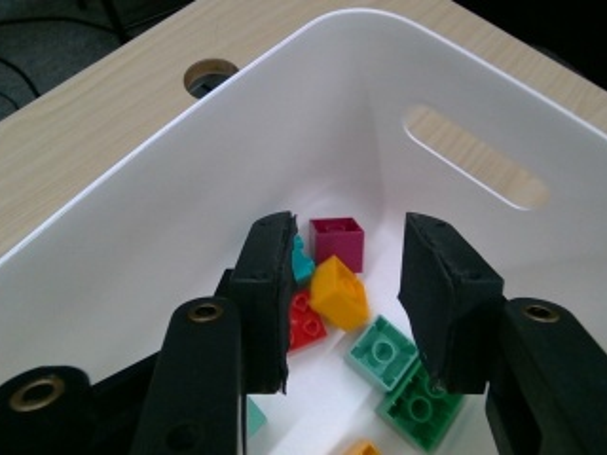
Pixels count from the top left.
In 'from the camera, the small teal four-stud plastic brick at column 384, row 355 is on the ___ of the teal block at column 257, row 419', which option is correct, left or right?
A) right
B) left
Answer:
A) right
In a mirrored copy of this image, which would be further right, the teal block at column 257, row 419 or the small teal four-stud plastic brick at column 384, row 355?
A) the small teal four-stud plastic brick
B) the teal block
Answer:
B) the teal block
